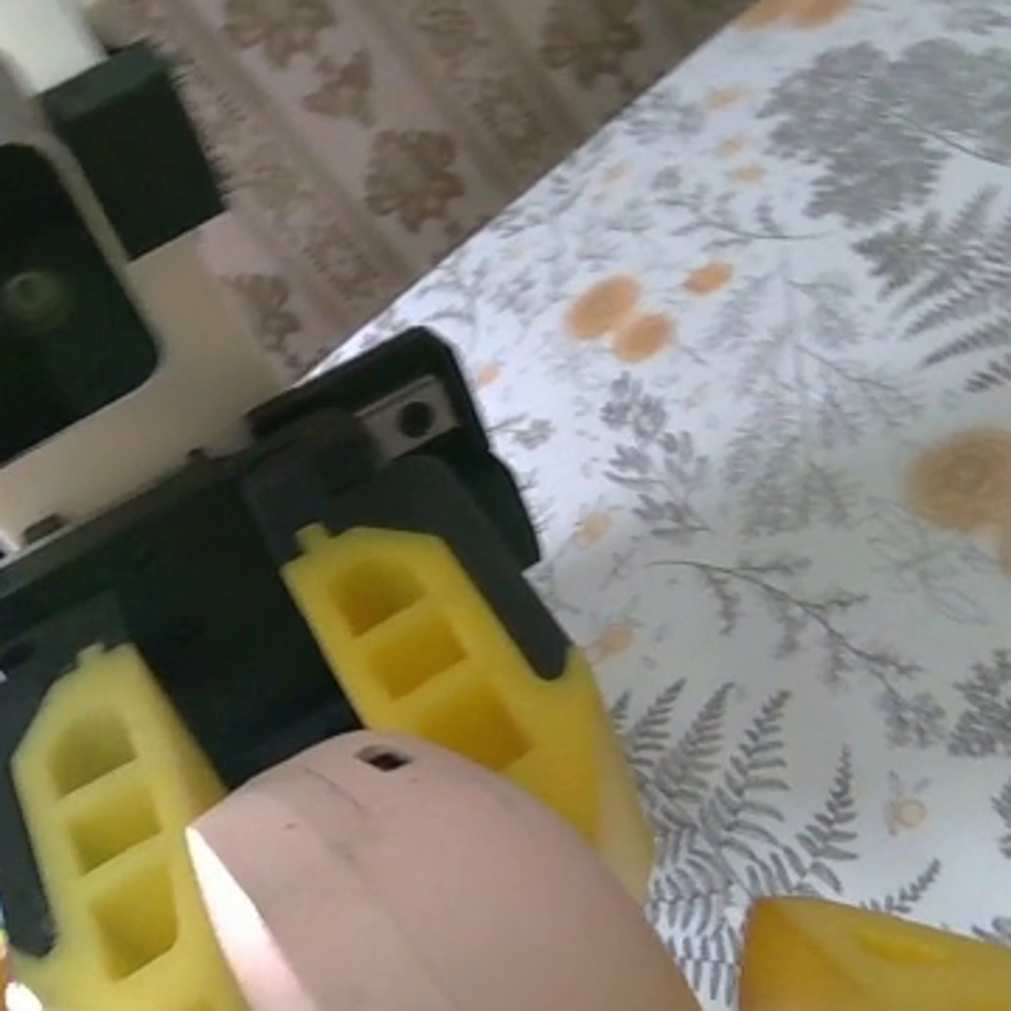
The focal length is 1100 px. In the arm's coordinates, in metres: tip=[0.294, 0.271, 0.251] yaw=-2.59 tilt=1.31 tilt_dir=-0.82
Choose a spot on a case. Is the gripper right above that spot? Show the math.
Case: pixel (436, 987)
Spot straight below the gripper: (373, 956)
Gap right in the picture ≈ 0.013 m
Gap up in the picture ≈ -0.011 m
Picture right, in the arm's axes = (cos(yaw), sin(yaw)) = (cos(-2.59), sin(-2.59)) = (-0.852, -0.524)
Picture up, in the arm's axes = (-sin(yaw), cos(yaw)) = (0.524, -0.852)
Move = gap right * picture right + gap up * picture up = 0.013 * (-0.852, -0.524) + (-0.011) * (0.524, -0.852) = (-0.017, 0.003) m
Goal = tip + move = (0.294, 0.271) + (-0.017, 0.003) = (0.277, 0.274) m
Length of the move = sqrt((-0.017)^2 + 0.003^2) = 0.017 m
Lined up (within 0.02 m)? 0.017 < 0.02, so yes
